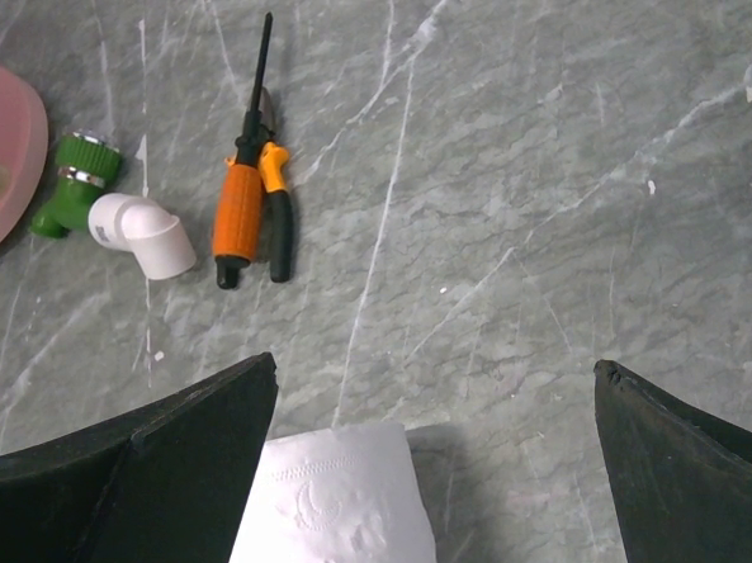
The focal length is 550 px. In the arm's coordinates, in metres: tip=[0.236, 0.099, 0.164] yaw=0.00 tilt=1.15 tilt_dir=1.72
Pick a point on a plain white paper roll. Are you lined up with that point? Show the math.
Plain white paper roll: at (335, 538)
Spot straight below the gripper: (532, 406)
Gap right in the picture ≈ -0.060 m
Gap up in the picture ≈ -0.055 m
Picture right, in the arm's axes = (cos(yaw), sin(yaw)) = (cos(0.00), sin(0.00)) = (1.000, 0.000)
Picture up, in the arm's axes = (-sin(yaw), cos(yaw)) = (0.000, 1.000)
Move = gap right × picture right + gap up × picture up = -0.060 × (1.000, 0.000) + (-0.055) × (0.000, 1.000) = (-0.060, -0.055) m
Target = tip + move = (0.236, 0.099) + (-0.060, -0.055) = (0.176, 0.044) m
Distance to move = √((-0.060)² + (-0.055)²) = 0.081 m
Lined up (within 0.02 m)? 0.081 ≥ 0.02, so no
